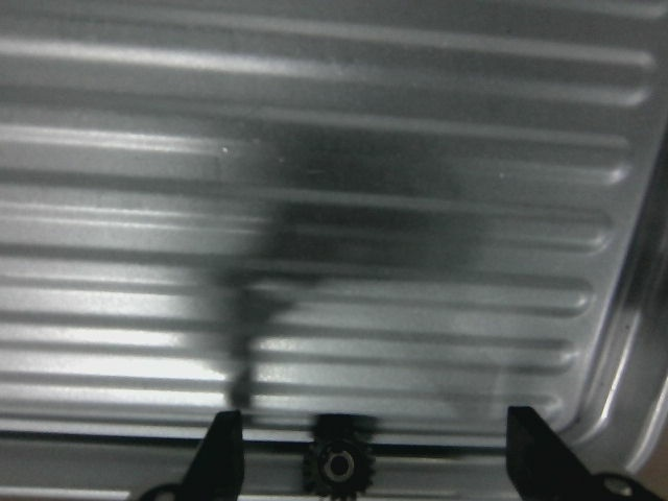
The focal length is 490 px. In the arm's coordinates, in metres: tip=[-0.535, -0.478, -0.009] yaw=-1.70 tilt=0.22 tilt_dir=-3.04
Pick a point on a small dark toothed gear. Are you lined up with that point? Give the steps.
Small dark toothed gear: at (337, 459)
Spot straight below the gripper: (371, 425)
Error right in the picture ~ -0.012 m
Error up in the picture ~ -0.001 m
Picture right, in the arm's axes = (cos(yaw), sin(yaw)) = (cos(-1.70), sin(-1.70)) = (-0.129, -0.992)
Picture up, in the arm's axes = (-sin(yaw), cos(yaw)) = (0.992, -0.129)
Move = error right * picture right + error up * picture up = -0.012 * (-0.129, -0.992) + (-0.001) * (0.992, -0.129) = (0.001, 0.012) m
Target = tip + move = (-0.535, -0.478) + (0.001, 0.012) = (-0.534, -0.466) m
Distance to move = sqrt(0.001**2 + 0.012**2) = 0.012 m
Lined up (within 0.02 m)? 0.012 < 0.02, so yes
